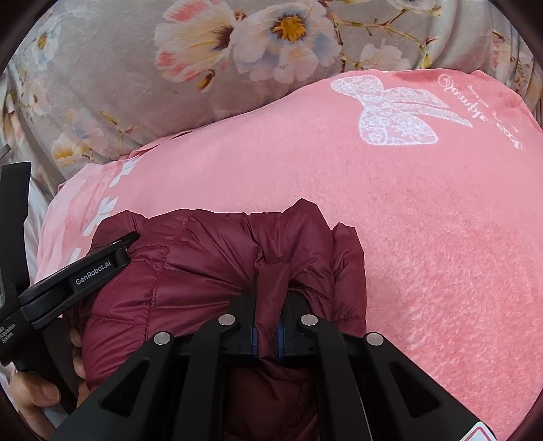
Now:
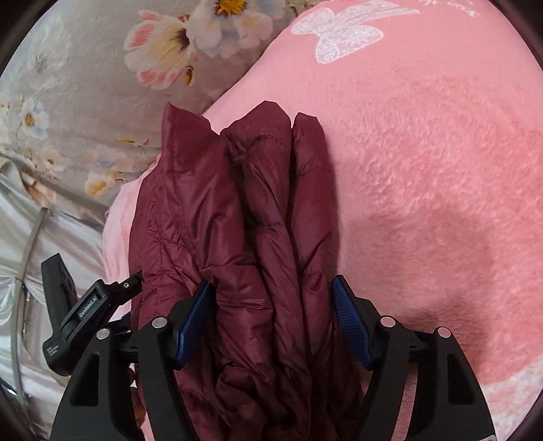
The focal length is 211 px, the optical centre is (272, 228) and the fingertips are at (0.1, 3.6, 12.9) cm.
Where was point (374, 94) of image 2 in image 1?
[426, 217]
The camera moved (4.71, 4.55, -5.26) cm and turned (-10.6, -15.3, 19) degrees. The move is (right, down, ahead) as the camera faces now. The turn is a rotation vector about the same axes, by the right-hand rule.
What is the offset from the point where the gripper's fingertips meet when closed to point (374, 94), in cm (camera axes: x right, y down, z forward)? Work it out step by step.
Same point in image 1: (426, 217)
Lens distortion: too large to triangulate
Depth ≈ 14.2 cm
Right of the camera ≈ 9.0 cm
Down from the camera ≈ -11.9 cm
From the fingertips = (right, down, depth) − fingertips = (9.0, -11.9, 14.2) − (0.1, 3.6, 12.9) = (8.9, -15.5, 1.3) cm
Between the fingers? no
